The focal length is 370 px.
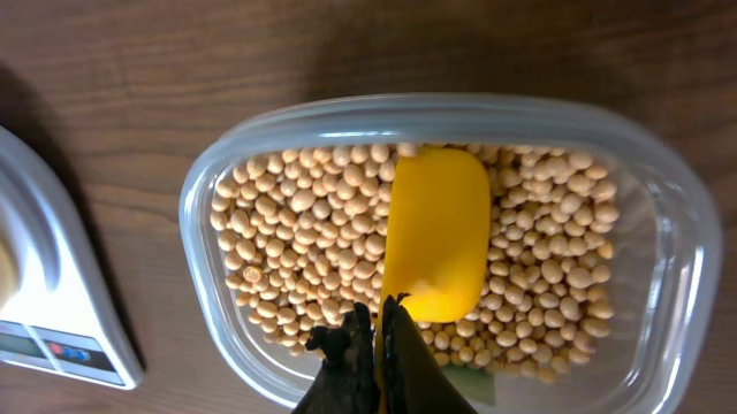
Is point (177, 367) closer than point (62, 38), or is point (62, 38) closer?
point (62, 38)

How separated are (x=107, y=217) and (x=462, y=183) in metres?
0.241

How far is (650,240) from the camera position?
10.2 cm

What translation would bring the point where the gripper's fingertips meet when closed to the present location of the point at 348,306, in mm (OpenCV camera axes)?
(-6, 6, 56)

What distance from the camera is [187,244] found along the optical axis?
0.135m

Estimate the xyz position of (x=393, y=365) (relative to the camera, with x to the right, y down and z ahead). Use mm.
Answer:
(5, 29, 67)

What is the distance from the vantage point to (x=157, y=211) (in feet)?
0.763

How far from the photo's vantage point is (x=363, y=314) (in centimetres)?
9.3

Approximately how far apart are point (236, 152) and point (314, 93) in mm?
70

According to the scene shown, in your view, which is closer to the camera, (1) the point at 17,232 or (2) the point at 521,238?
(2) the point at 521,238

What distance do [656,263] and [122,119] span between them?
0.836 feet

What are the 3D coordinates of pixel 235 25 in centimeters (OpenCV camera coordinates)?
(-6.1, -8.5, 17.5)

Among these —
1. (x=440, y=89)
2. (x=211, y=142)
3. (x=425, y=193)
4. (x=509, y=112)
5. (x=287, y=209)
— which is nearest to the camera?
(x=509, y=112)

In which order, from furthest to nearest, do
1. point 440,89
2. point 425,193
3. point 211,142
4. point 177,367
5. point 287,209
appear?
point 177,367 → point 211,142 → point 440,89 → point 287,209 → point 425,193

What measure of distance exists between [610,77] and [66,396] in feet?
1.616

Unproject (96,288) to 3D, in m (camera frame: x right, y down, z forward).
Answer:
(-0.186, 0.058, 0.256)

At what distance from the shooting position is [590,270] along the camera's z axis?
0.124m

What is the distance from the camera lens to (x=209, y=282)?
0.143 meters

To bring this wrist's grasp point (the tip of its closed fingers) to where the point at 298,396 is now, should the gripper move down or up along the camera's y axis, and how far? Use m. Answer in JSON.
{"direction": "down", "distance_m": 0.044}

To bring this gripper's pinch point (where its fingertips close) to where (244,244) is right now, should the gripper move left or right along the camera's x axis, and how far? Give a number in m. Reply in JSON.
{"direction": "left", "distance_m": 0.045}

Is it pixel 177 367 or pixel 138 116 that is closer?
pixel 138 116

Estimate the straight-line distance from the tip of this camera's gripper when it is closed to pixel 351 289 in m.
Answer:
0.054

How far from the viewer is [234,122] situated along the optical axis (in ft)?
0.637

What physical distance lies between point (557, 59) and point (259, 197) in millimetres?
126

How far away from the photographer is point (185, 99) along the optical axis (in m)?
0.197

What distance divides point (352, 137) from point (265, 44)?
9.4 centimetres

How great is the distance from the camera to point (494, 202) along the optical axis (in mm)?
129
